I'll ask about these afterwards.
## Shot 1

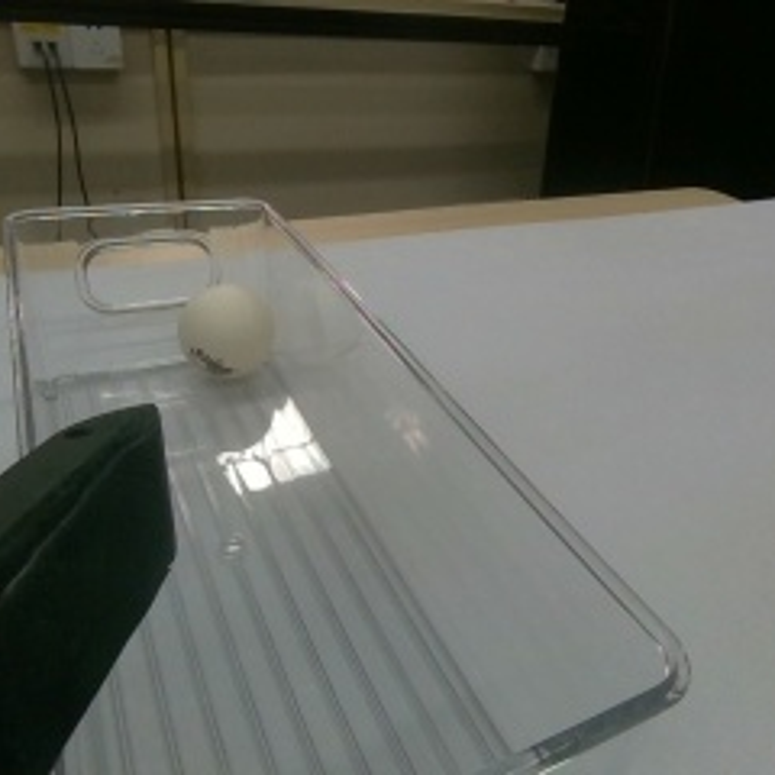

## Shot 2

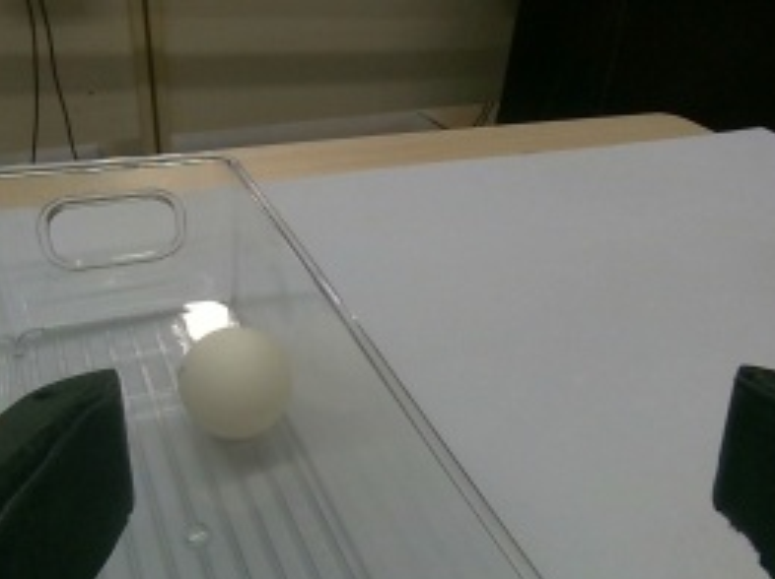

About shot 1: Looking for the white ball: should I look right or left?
Left

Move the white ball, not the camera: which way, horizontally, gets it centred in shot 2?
Right

